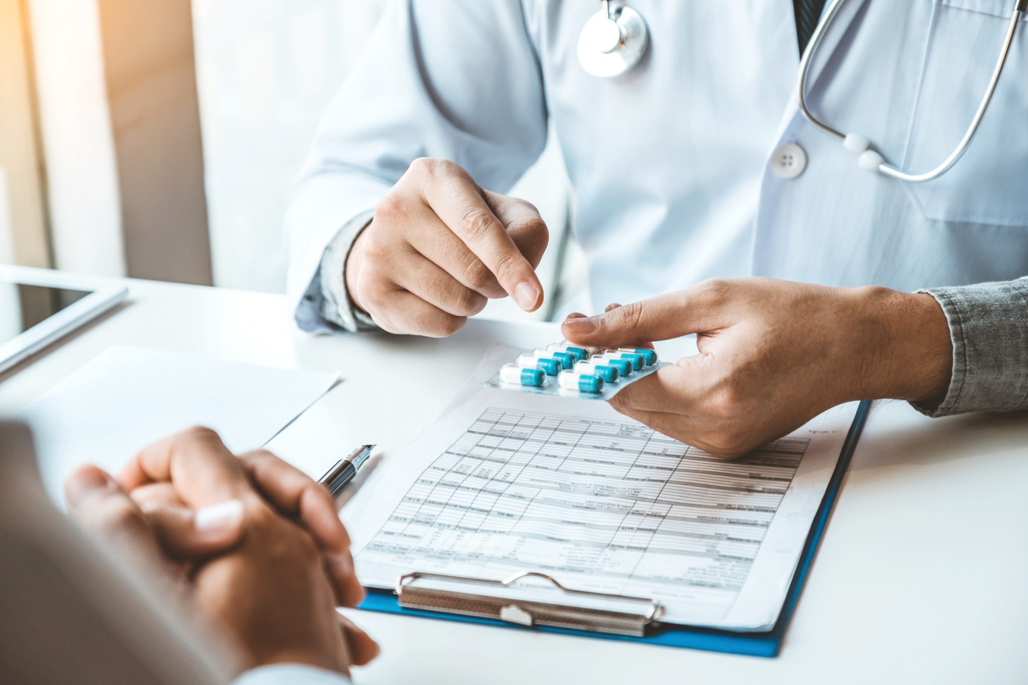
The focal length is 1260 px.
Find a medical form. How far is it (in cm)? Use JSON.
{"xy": [599, 507], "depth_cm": 63.9}
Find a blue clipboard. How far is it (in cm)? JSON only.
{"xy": [688, 632], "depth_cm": 55.6}
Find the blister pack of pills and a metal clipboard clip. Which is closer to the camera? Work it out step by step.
Blister pack of pills: at (576, 372), depth ~ 65.7 cm
Metal clipboard clip: at (523, 606), depth ~ 55.8 cm
Depths: 55.8 < 65.7
Answer: metal clipboard clip
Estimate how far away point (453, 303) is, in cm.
77.0
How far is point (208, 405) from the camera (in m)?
0.77
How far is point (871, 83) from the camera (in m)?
0.86
